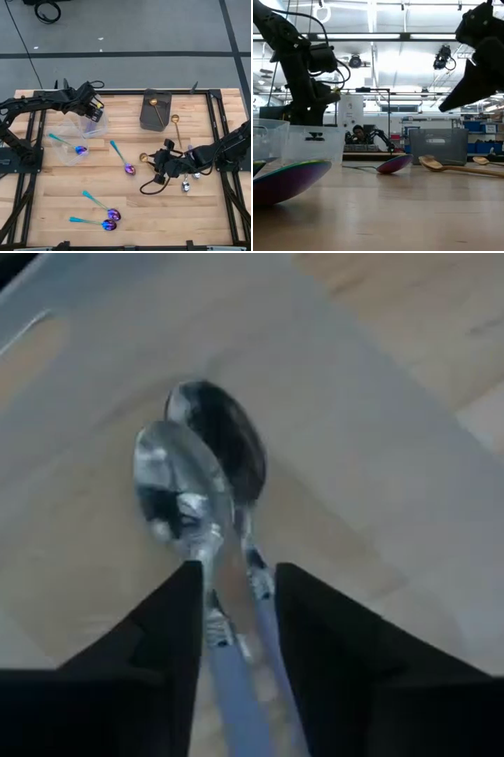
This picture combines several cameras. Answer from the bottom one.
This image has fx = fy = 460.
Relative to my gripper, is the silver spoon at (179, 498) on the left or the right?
Left
